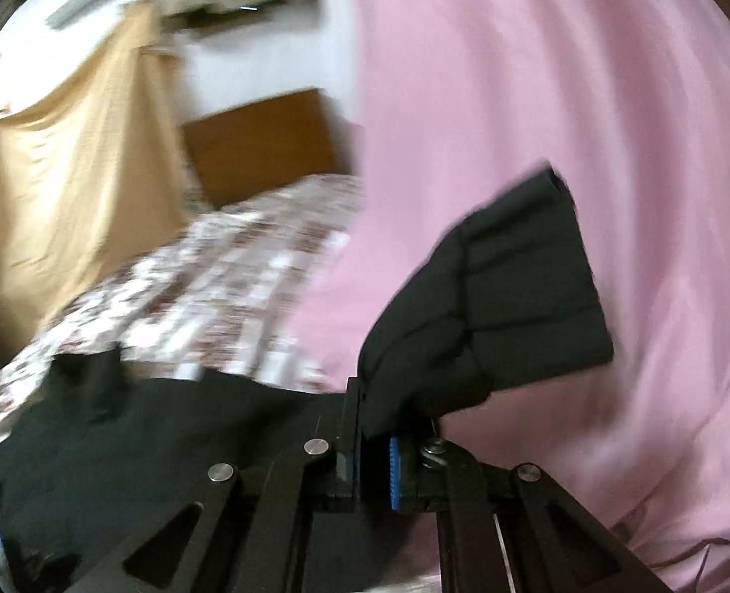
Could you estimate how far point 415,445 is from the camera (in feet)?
0.266

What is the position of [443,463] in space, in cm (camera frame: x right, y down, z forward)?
(2.1, 4.4, 7.2)

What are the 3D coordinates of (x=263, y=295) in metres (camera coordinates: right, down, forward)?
(-0.185, -0.002, 0.546)

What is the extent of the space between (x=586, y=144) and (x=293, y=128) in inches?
54.10

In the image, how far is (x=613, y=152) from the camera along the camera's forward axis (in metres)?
0.166

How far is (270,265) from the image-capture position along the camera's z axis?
64.5cm

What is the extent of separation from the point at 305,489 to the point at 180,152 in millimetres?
1515

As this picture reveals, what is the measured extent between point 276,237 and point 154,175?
871 millimetres

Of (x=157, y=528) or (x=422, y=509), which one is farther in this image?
(x=422, y=509)

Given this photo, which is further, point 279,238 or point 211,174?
point 211,174

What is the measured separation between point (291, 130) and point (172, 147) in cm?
56.8

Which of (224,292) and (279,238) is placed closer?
(224,292)

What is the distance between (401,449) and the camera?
80mm

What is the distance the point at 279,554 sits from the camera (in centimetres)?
4.2

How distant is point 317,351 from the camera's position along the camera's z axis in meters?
0.363

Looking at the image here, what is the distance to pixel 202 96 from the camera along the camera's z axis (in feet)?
3.702

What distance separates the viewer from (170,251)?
101.6 centimetres
